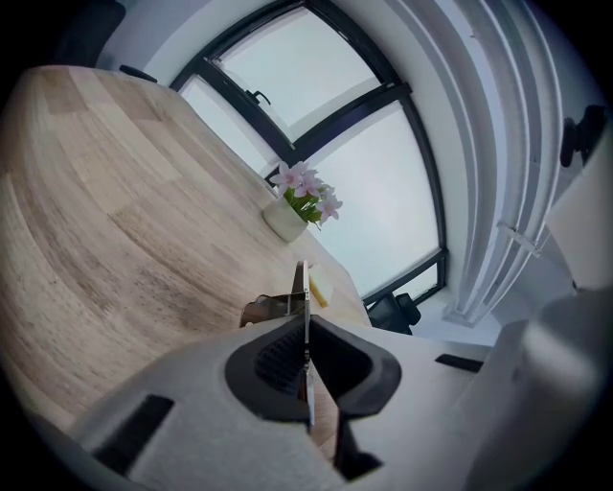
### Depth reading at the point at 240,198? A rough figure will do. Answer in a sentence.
The camera is 0.32 meters from the point at 240,198.

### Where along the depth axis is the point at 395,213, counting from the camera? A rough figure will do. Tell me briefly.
Depth: 1.10 meters.

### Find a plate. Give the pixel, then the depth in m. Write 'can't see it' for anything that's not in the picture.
can't see it

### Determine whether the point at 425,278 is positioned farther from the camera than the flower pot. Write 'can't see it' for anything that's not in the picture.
Yes.

